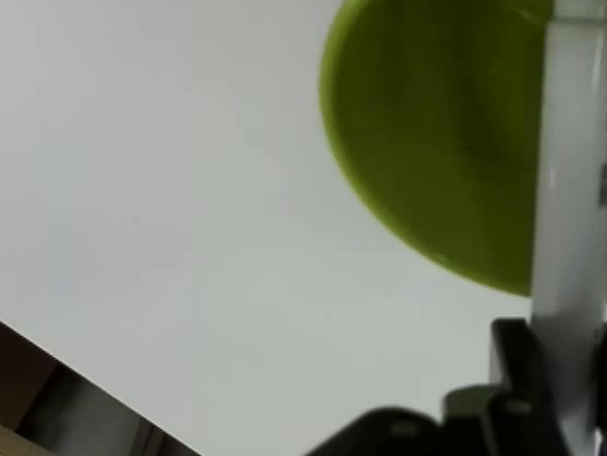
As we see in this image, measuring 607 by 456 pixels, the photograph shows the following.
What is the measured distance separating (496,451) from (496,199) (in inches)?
3.17

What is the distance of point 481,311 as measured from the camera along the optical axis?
13.58 inches

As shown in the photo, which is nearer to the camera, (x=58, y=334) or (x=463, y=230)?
(x=463, y=230)

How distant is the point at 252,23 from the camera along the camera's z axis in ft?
0.891

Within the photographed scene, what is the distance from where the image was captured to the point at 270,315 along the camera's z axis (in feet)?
1.346

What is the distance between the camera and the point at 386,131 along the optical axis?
0.547 ft

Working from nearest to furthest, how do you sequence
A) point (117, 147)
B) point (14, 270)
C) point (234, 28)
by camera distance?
point (234, 28)
point (117, 147)
point (14, 270)

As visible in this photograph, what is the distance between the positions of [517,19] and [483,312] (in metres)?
0.162

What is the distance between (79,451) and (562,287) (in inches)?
71.59

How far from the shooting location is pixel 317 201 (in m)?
0.329

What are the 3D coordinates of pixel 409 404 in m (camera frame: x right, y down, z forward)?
(0.058, 0.097, 0.432)

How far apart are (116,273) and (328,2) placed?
22.6 cm

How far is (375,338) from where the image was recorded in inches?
15.48

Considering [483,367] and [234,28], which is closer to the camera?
[234,28]

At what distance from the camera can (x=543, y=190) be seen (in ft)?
0.482

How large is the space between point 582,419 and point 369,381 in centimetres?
28.0

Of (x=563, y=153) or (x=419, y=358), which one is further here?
(x=419, y=358)

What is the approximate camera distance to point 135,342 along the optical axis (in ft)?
1.607

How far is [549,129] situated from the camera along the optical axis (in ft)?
0.470

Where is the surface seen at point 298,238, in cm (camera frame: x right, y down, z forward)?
(-0.2, 0.5, 35.1)

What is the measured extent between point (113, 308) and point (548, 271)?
0.351 meters

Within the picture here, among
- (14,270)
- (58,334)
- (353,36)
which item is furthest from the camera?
(58,334)

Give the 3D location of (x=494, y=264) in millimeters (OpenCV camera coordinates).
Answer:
(41, 8, 168)
